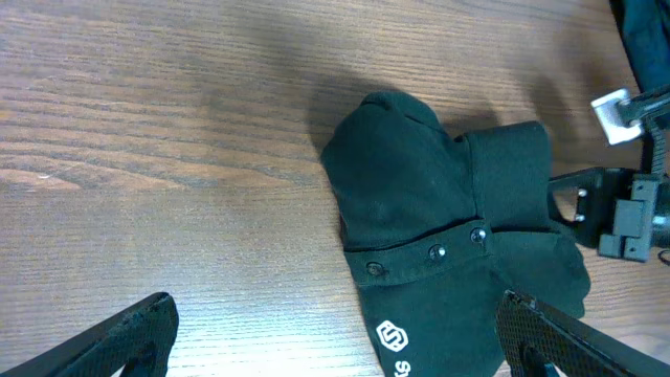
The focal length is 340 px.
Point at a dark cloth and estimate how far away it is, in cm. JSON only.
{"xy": [431, 190], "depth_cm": 24.7}
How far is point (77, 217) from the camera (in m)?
0.252
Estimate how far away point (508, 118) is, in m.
0.364
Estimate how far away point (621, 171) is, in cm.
27.7
